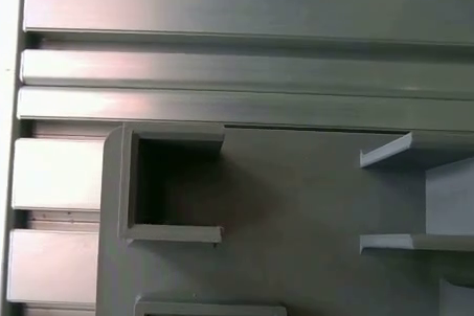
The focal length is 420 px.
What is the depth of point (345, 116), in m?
0.177
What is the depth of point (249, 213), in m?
0.168
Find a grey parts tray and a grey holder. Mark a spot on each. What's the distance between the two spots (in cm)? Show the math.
Grey parts tray: pixel (293, 201), depth ≈ 16.8 cm
Grey holder: pixel (465, 167), depth ≈ 14.5 cm
Difference in the image plane ≈ 5.6 cm
Depth difference = 16.8 - 14.5 = 2.3 cm
Distance = √(difference in the image plane² + depth difference²) = √(5.6² + 2.3²) = 6.1 cm
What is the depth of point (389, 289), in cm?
16.6
